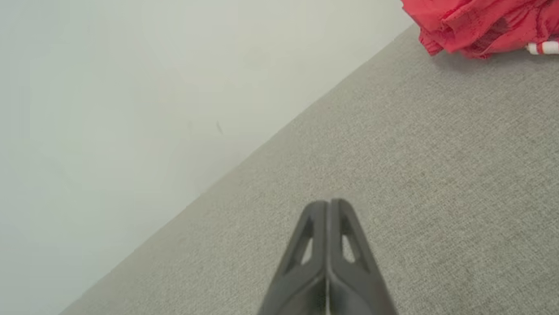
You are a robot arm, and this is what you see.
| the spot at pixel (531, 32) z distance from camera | 211 millimeters. |
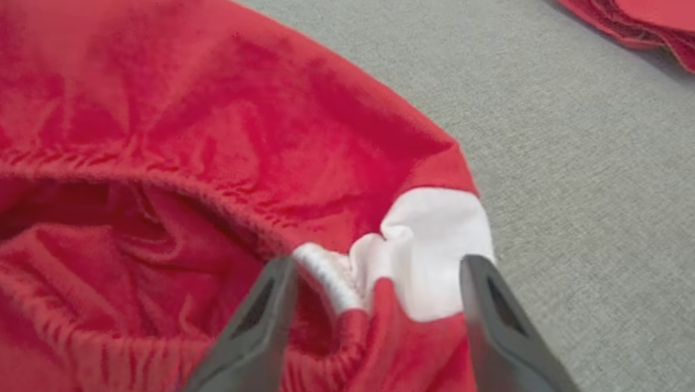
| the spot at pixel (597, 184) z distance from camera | 240 millimeters. |
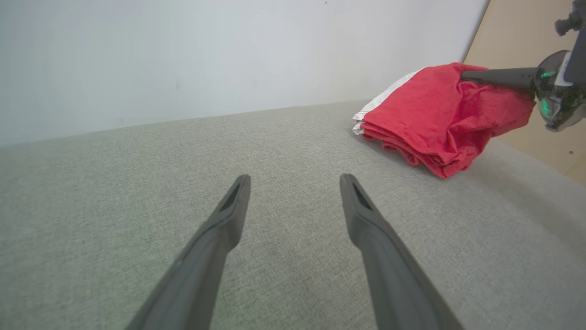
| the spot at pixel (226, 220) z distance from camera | 78 millimeters. |
